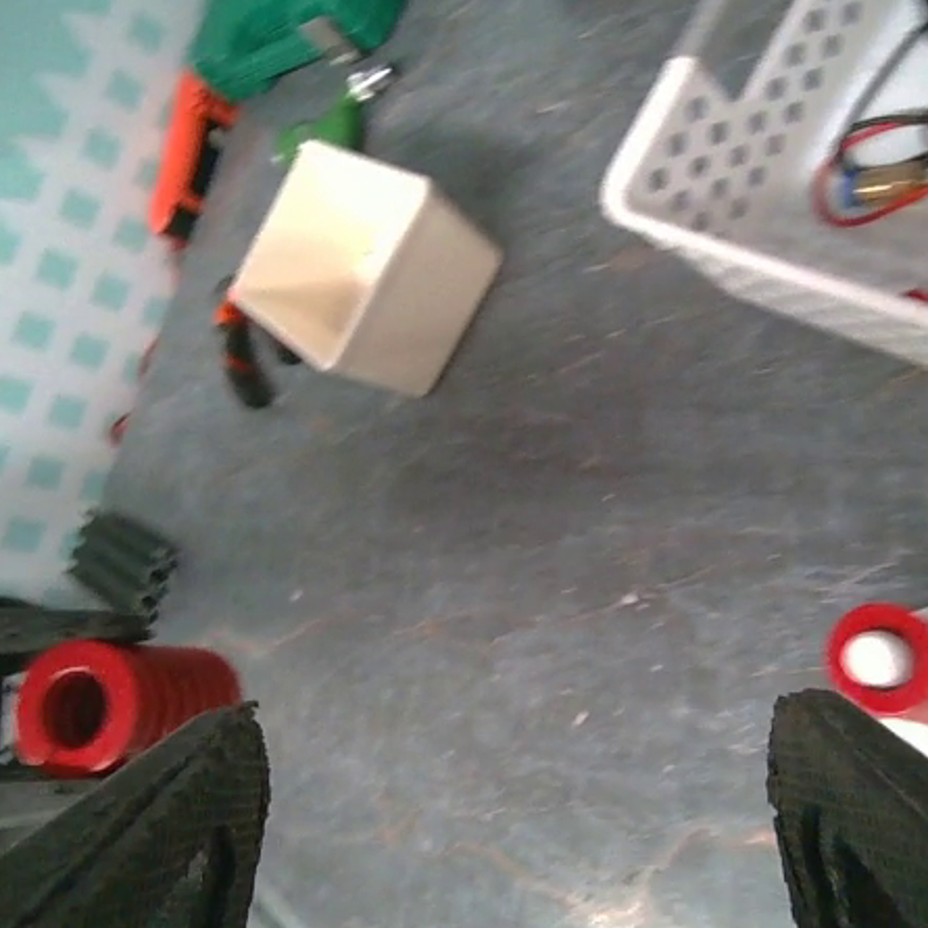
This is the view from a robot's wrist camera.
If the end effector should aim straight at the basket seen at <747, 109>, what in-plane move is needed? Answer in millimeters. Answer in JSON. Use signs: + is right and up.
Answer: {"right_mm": 94, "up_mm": 54}
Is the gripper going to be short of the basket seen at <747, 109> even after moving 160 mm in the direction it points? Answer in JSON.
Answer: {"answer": true}
